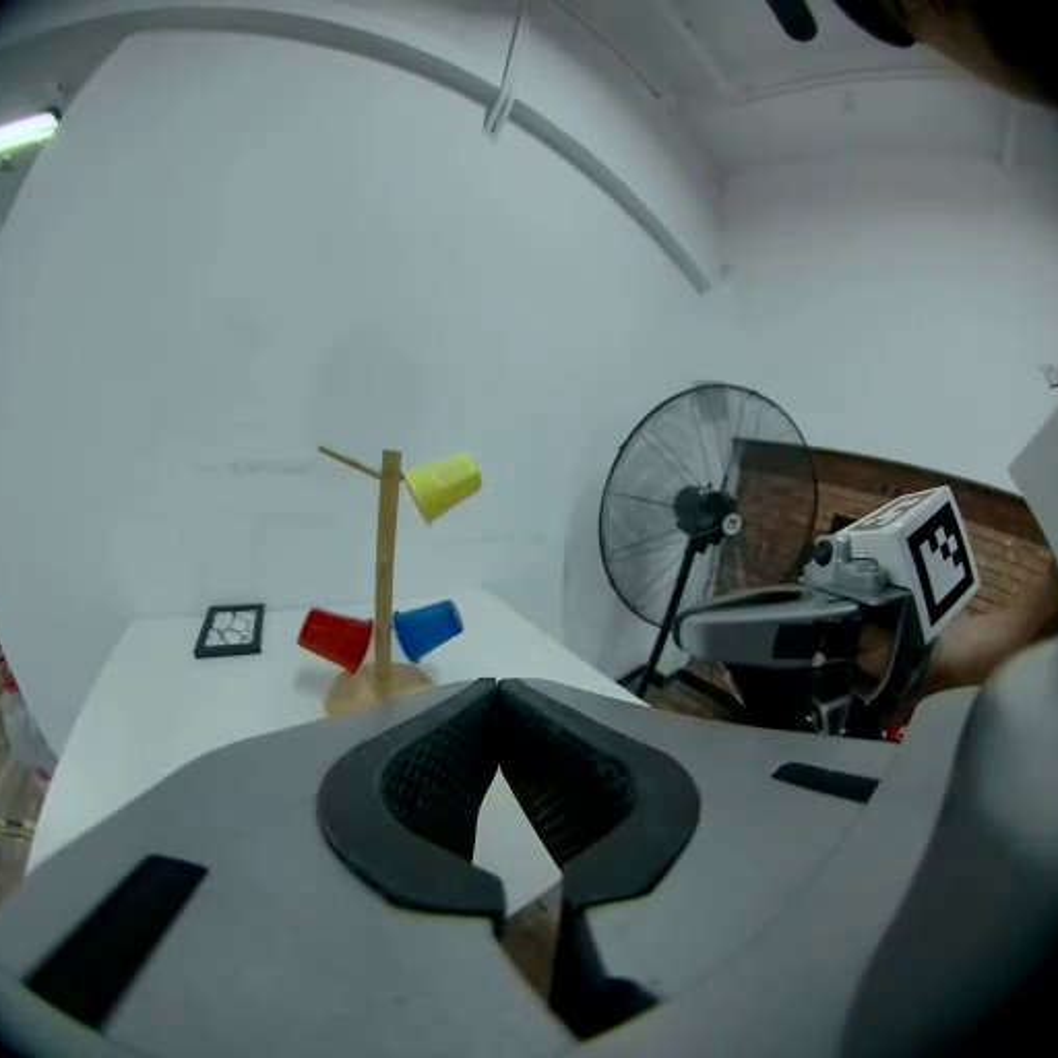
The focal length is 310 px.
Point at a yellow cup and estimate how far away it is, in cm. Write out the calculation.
Position in the image: (443, 486)
Edges: (414, 499), (479, 467)
Span in pixels = √((479 − 414)² + (499 − 467)²) = 72 px
True span ≈ 8.1 cm
Depth = focal length × true span ÷ span in pixels = 310 × 8.1 ÷ 72 = 34.9 cm
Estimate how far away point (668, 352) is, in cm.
108.7
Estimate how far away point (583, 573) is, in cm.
108.6
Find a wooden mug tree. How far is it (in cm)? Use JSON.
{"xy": [389, 556], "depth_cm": 34.9}
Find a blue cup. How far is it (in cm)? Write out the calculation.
Position in the image: (430, 629)
Edges: (398, 640), (461, 623)
Span in pixels = √((461 − 398)² + (640 − 623)²) = 65 px
True span ≈ 8.3 cm
Depth = focal length × true span ÷ span in pixels = 310 × 8.3 ÷ 65 = 39.6 cm
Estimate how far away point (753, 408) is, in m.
0.73
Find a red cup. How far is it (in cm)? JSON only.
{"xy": [337, 637], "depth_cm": 33.3}
